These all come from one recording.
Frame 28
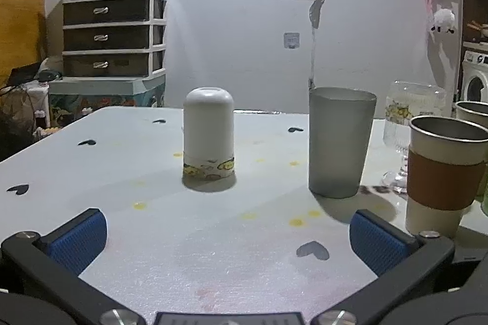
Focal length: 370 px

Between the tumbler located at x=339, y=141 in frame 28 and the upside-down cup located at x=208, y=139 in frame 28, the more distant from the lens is the upside-down cup.
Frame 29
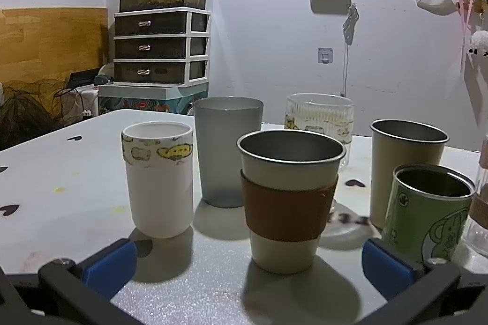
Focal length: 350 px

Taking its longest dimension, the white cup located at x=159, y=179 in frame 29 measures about 11 cm.
